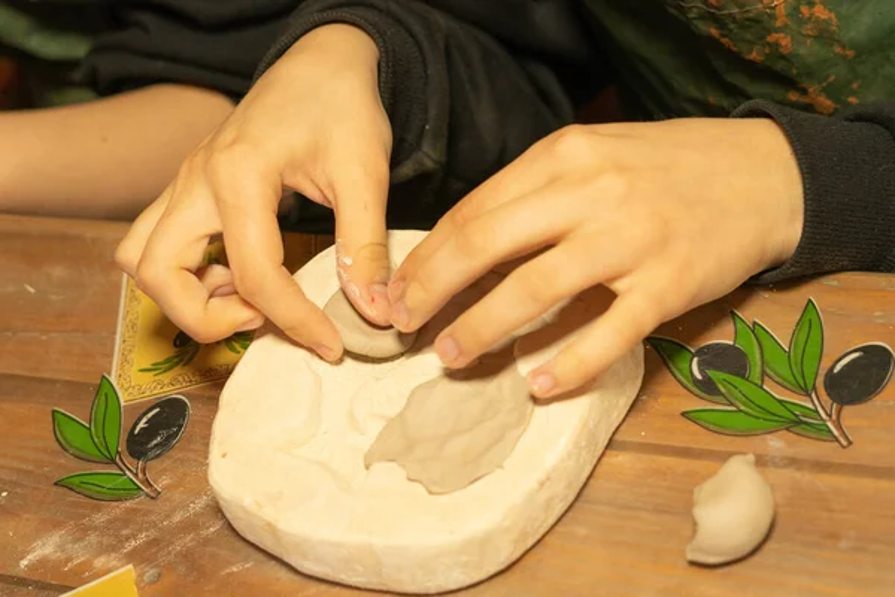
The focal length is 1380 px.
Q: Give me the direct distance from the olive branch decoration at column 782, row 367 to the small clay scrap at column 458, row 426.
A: approx. 11.6 centimeters
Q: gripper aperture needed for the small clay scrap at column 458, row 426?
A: approx. 3.6 centimeters
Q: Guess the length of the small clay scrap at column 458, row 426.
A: approx. 5.9 centimeters
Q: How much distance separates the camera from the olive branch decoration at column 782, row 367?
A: approx. 47.8 centimeters
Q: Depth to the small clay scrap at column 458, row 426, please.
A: approx. 45.4 centimeters
